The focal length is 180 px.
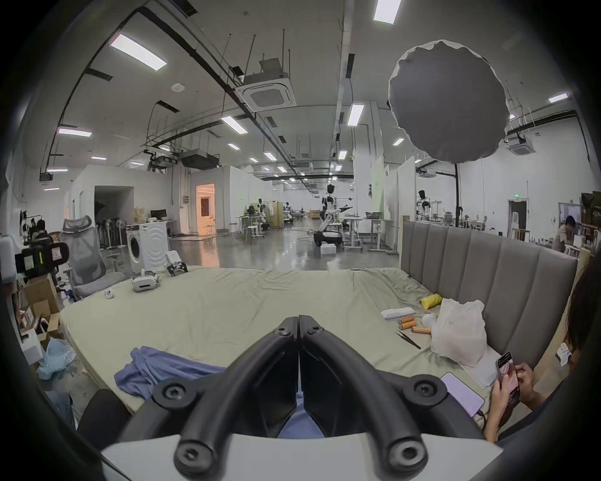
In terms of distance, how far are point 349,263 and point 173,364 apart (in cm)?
292.5

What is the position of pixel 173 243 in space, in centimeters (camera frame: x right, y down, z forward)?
(-444.4, 9.8, 518.8)

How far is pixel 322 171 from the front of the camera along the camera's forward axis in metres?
7.531

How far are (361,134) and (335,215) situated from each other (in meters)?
3.601

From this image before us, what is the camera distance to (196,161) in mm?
5947

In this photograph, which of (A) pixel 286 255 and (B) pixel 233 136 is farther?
(B) pixel 233 136

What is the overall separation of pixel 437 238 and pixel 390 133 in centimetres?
755.3

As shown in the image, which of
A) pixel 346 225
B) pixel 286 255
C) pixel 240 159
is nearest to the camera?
pixel 286 255

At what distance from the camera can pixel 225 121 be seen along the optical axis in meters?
3.746

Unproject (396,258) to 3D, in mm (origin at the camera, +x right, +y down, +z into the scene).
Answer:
(1869, 347, 3134)

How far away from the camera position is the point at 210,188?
6957mm

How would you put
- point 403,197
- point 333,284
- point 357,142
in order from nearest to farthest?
point 333,284, point 403,197, point 357,142

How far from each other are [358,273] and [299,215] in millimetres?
6302

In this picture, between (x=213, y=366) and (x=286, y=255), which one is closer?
(x=213, y=366)

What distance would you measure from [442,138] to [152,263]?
3720 mm

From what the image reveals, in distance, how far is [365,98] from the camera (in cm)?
480.4

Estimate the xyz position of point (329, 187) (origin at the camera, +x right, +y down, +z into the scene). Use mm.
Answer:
(718, -1345, 4333)

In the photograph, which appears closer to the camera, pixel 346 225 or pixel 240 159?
pixel 346 225

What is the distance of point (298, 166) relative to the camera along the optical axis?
7.630m

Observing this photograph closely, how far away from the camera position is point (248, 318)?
2.168 ft

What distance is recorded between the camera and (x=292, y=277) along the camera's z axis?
3.694 ft

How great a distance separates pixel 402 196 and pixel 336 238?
179.8 centimetres

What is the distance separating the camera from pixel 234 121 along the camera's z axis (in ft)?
12.653
